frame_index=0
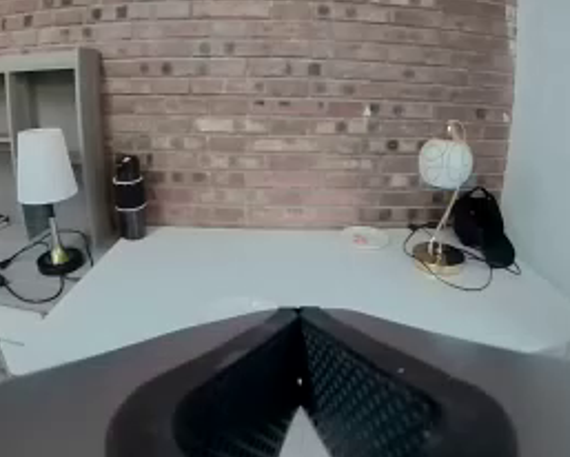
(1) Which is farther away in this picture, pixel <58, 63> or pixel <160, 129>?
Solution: Measured from the camera, the farther of pixel <58, 63> and pixel <160, 129> is pixel <160, 129>.
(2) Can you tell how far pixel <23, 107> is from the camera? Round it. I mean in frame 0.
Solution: The range from the camera to pixel <23, 107> is 85 cm.
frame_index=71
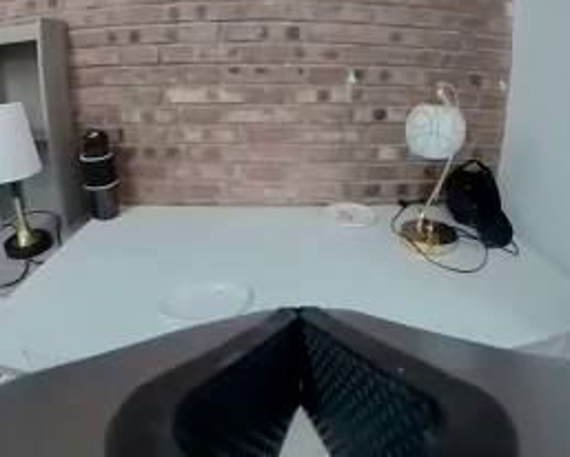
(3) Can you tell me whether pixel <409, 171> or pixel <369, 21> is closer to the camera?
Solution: Looking at pixel <409, 171> and pixel <369, 21>, what sits nearer the lens is pixel <369, 21>.
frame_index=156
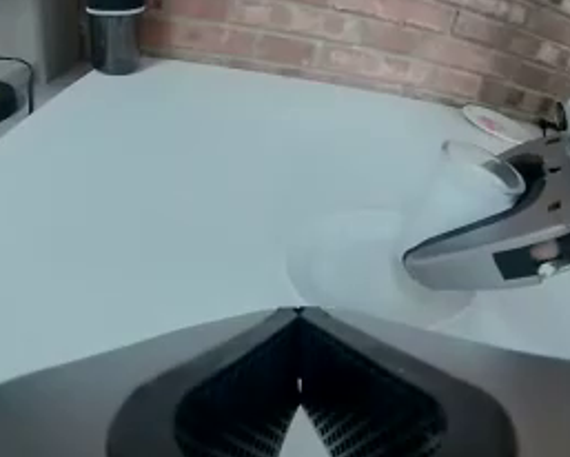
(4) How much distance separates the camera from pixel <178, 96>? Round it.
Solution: From the viewpoint of this photo, pixel <178, 96> is 45 cm away.
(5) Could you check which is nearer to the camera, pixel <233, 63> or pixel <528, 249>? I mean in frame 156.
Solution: Between pixel <233, 63> and pixel <528, 249>, the one closer to the camera is pixel <528, 249>.
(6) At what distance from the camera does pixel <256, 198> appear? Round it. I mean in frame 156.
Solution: Seen from the camera, pixel <256, 198> lies at a depth of 32 cm.
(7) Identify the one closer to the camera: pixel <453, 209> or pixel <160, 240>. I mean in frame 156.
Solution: When pixel <453, 209> and pixel <160, 240> are compared by distance to the camera, the closer is pixel <453, 209>.
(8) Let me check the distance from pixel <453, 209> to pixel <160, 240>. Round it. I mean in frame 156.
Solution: The distance of pixel <453, 209> from pixel <160, 240> is about 21 cm.
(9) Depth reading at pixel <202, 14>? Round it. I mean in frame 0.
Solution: The depth at pixel <202, 14> is 83 cm.
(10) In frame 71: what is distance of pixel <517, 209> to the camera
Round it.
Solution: Pixel <517, 209> appears at a camera distance of 92 cm.
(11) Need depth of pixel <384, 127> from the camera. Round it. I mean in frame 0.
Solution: From where the picture was taken, pixel <384, 127> is about 98 cm away.
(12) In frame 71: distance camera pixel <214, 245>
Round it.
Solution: From where the picture was taken, pixel <214, 245> is about 83 cm away.
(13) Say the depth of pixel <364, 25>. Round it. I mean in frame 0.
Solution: Seen from the camera, pixel <364, 25> lies at a depth of 85 cm.
